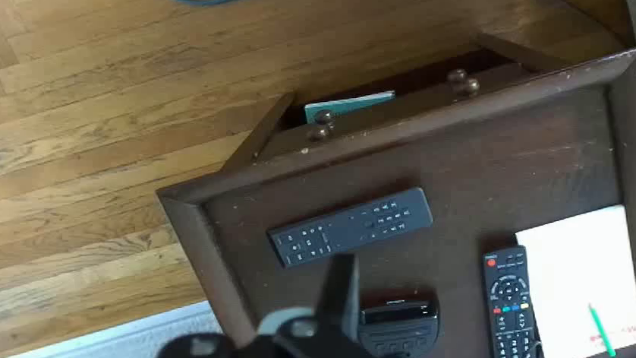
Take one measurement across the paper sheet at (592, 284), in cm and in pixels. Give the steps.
Actual size ≈ 12.2 cm
Edge pixels: (531, 298), (634, 275)
Apparent size = √((634 − 531)² + (298 − 275)²) = 106 px
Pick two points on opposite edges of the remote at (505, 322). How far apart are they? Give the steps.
Actual size ≈ 5.2 cm
Edge pixels: (490, 325), (533, 319)
Apparent size = √((533 − 490)² + (325 − 319)²) = 43 px
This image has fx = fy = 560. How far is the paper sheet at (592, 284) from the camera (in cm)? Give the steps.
Distance = focal length × actual size ÷ apparent size = 560 × 12.2 ÷ 106 = 64.5 cm
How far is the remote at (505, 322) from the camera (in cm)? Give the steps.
Distance = focal length × actual size ÷ apparent size = 560 × 5.2 ÷ 43 = 67.7 cm
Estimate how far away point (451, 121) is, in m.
0.578
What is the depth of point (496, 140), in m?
0.599
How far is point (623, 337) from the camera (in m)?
0.682
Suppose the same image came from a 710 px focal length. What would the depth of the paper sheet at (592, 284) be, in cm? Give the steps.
Distance = focal length × actual size ÷ apparent size = 710 × 12.2 ÷ 106 = 81.7 cm
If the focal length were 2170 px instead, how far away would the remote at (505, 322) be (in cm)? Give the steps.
Distance = focal length × actual size ÷ apparent size = 2170 × 5.2 ÷ 43 = 262.4 cm
